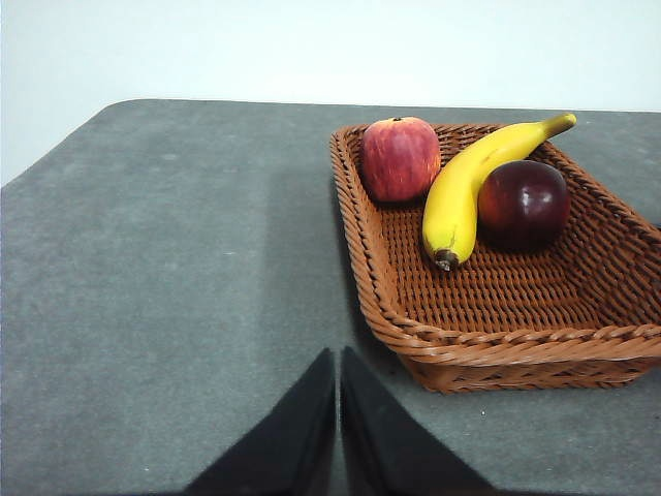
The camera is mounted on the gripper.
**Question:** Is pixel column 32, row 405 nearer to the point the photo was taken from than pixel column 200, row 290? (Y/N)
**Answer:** Y

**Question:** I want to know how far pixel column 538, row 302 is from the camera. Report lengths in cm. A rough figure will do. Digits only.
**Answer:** 32

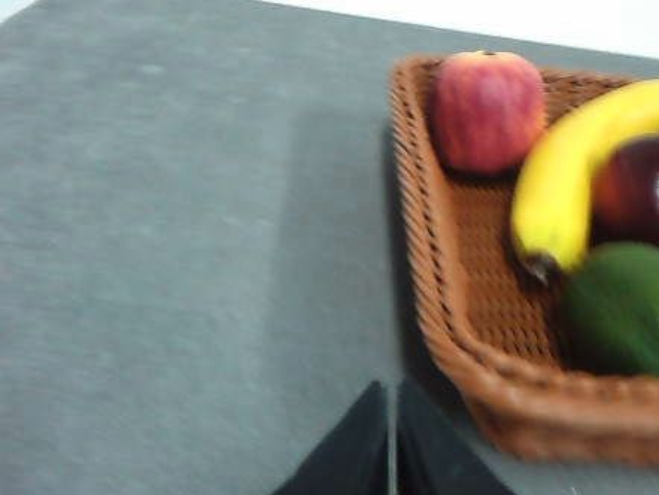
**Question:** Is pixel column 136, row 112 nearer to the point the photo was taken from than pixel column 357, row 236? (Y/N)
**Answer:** N

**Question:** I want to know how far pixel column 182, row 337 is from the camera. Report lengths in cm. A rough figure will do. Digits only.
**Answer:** 30

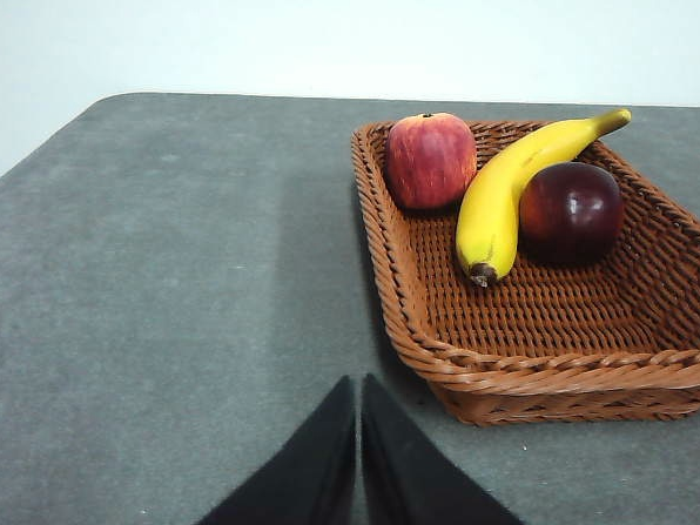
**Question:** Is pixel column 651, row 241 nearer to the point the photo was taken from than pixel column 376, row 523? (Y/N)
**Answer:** N

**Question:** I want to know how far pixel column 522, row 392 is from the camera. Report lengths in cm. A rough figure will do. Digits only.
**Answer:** 21

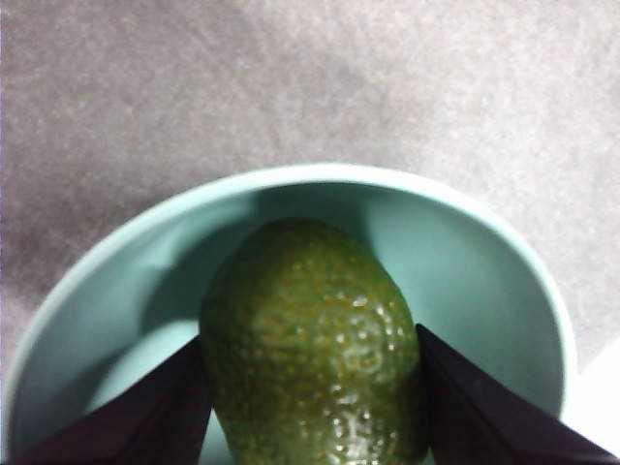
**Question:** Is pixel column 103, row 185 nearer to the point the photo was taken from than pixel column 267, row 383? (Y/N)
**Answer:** N

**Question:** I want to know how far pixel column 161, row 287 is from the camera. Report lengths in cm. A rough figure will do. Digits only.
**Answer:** 12

